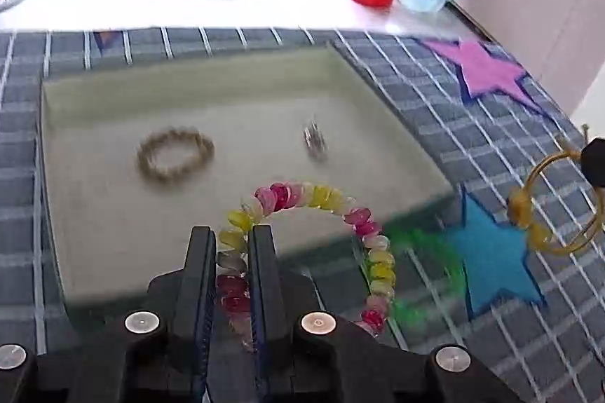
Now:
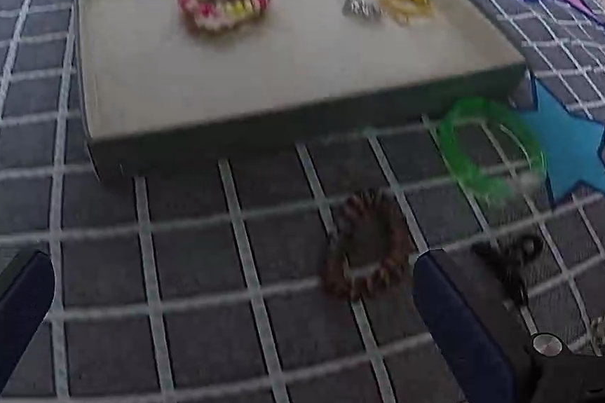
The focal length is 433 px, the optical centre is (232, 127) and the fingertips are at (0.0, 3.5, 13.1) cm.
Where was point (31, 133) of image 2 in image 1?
[11, 274]
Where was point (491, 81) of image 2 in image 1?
[418, 214]
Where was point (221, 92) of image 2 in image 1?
[174, 240]
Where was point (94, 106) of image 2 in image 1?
[65, 259]
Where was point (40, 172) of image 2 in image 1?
[23, 314]
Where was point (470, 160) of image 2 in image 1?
[394, 290]
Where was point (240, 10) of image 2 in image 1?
[189, 154]
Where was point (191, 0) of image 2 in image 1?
[145, 144]
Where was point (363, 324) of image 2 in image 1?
out of view
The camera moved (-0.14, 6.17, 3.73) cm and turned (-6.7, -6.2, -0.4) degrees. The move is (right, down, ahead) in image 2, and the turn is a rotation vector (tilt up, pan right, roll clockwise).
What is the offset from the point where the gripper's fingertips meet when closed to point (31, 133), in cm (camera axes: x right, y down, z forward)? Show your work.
Same point in image 1: (11, 274)
Lens distortion: too large to triangulate
Estimated depth ≈ 22.8 cm
Right of the camera ≈ -11.5 cm
Down from the camera ≈ 0.3 cm
From the fingertips = (right, down, depth) - fingertips = (-11.5, 0.3, 22.8) - (0.0, 3.5, 13.1) = (-11.5, -3.2, 9.7) cm
Between the fingers? no
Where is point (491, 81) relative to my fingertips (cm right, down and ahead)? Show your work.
Same point in image 1: (418, 214)
Lens distortion: too large to triangulate
Estimated depth ≈ 24.7 cm
Right of the camera ≈ 17.0 cm
Down from the camera ≈ -3.0 cm
From the fingertips = (right, down, depth) - fingertips = (17.0, -3.0, 24.7) - (0.0, 3.5, 13.1) = (17.0, -6.5, 11.6) cm
Between the fingers? no
